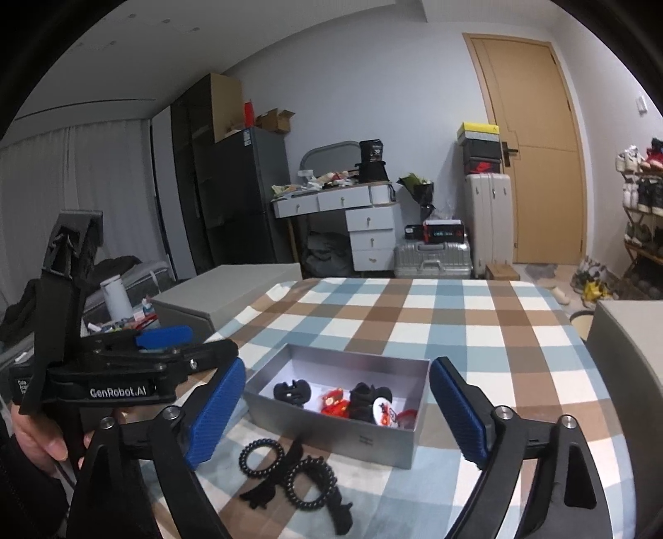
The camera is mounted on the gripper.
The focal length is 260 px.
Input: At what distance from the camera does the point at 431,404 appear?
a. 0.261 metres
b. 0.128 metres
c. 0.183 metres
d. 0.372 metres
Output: a. 0.261 metres
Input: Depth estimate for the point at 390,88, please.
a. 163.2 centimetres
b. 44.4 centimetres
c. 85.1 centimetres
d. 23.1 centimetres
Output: a. 163.2 centimetres
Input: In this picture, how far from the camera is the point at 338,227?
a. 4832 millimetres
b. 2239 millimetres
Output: b. 2239 millimetres
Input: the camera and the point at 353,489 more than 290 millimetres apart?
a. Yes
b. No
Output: b. No
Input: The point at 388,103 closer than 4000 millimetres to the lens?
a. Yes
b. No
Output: a. Yes
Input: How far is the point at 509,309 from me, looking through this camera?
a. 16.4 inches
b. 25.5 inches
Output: a. 16.4 inches
